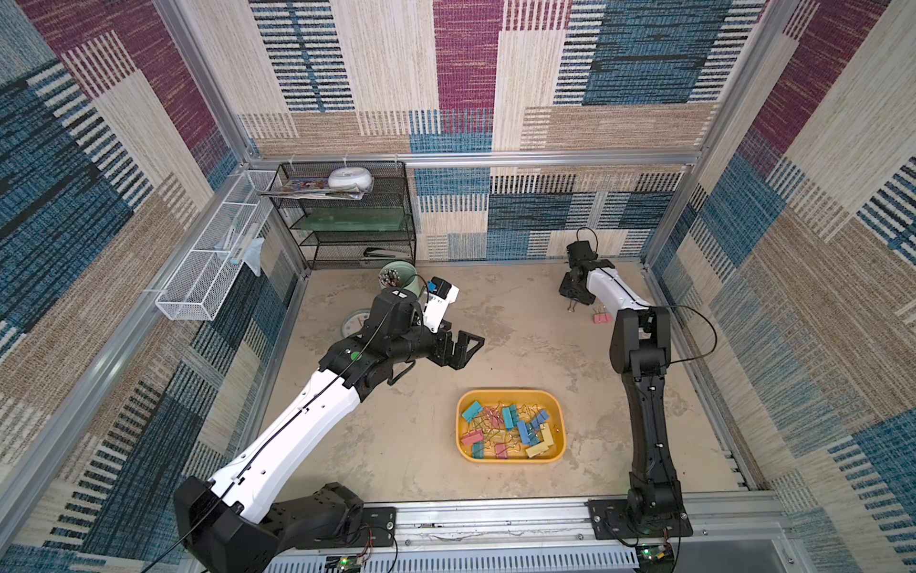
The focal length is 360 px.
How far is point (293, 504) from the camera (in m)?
0.544
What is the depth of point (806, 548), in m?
0.722
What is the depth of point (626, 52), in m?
0.782
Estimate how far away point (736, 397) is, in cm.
88.6
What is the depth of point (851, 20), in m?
0.605
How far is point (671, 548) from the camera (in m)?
0.726
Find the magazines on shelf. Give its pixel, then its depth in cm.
(292, 187), 92.7 cm
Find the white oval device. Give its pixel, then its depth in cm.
(346, 178), 90.5 cm
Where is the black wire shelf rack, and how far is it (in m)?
(341, 216), 1.002 m
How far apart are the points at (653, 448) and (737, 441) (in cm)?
40.2
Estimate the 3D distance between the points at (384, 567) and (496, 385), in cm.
45.2
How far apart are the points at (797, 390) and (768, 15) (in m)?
0.757
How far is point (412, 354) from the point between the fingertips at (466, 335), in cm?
15.1
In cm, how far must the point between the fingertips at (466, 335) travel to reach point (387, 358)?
21.8
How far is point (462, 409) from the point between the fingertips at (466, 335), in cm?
24.4
